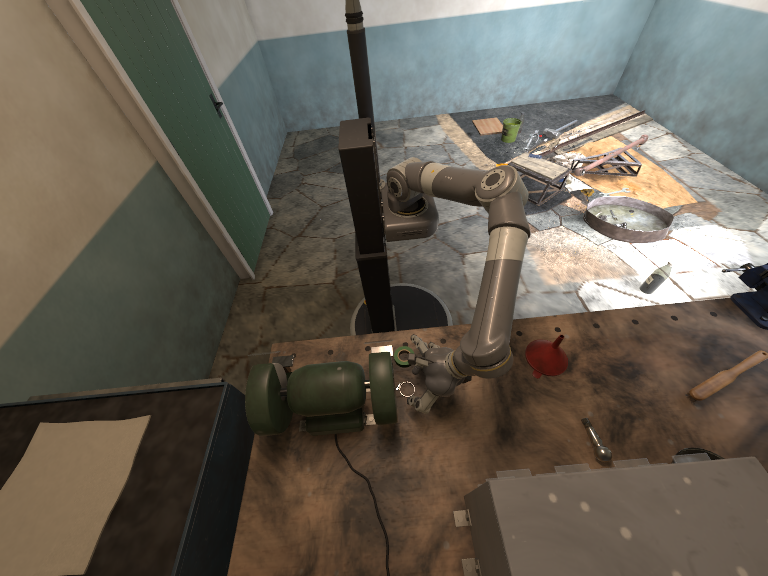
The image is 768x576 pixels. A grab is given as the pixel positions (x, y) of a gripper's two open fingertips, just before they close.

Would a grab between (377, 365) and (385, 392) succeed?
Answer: No

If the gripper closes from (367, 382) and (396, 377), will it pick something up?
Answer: Yes

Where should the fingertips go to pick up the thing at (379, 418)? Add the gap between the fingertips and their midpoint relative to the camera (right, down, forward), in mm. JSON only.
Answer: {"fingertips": [[366, 385], [397, 382]], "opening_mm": 71, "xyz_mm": [-4, 218, 672]}

